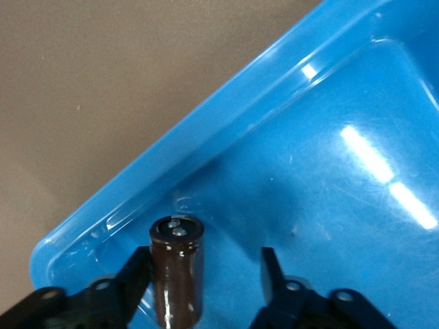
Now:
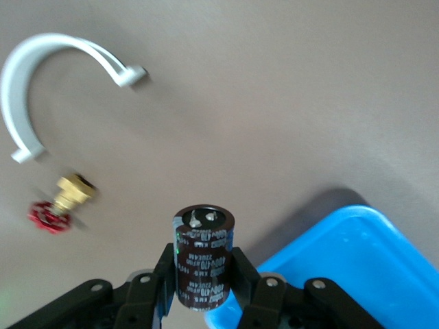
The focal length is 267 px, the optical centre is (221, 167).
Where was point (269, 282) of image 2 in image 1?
on the gripper
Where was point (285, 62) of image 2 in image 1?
out of view
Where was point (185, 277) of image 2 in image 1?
moved
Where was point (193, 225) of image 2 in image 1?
moved
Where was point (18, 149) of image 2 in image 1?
out of view
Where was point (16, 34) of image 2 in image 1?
out of view
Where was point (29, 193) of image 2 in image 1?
out of view
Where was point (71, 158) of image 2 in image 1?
out of view
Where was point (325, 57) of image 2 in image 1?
out of view
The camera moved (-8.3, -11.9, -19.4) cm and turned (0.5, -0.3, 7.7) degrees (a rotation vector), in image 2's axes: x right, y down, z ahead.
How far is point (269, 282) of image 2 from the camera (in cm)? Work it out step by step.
In image 1: it moves with the camera, so can't triangulate
Estimated depth: about 11.7 cm
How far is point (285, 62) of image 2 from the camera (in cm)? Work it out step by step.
In image 1: out of view, so can't triangulate
Estimated depth: about 27.2 cm
